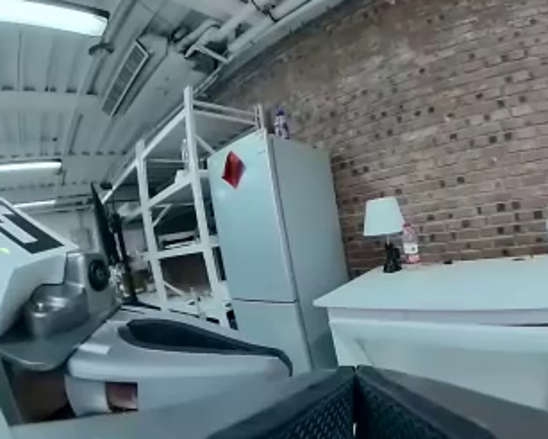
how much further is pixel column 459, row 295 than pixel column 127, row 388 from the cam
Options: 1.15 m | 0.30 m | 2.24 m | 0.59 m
0.59 m
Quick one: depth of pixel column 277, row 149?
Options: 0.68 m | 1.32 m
1.32 m
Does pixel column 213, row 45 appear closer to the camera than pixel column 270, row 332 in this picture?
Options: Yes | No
No
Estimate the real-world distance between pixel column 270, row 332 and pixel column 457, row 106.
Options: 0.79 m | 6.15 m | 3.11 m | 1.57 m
1.57 m
